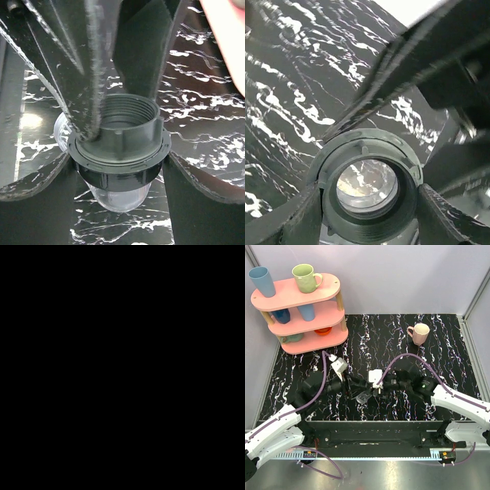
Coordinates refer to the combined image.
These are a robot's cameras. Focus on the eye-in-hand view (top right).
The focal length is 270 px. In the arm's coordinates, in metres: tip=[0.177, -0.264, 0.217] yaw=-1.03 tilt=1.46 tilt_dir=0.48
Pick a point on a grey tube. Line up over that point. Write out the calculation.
Grey tube: at (368, 230)
Where the gripper would land: (359, 199)
Offset right in the image ≈ 0.005 m
Offset up in the image ≈ -0.018 m
Image right, in the arm's axes = (cos(yaw), sin(yaw)) = (cos(-1.03), sin(-1.03)) = (0.515, -0.857)
Image up, in the arm's axes = (-sin(yaw), cos(yaw)) = (0.857, 0.515)
Move = offset right · image right + offset up · image up = 0.005 · (0.515, -0.857) + (-0.018) · (0.857, 0.515) = (-0.013, -0.014) m
Target = tip + move = (0.177, -0.264) + (-0.013, -0.014) = (0.164, -0.278) m
Distance to move = √((-0.013)² + (-0.014)²) = 0.019 m
Lined up before the move (within 0.02 m)? 0.019 < 0.02, so yes
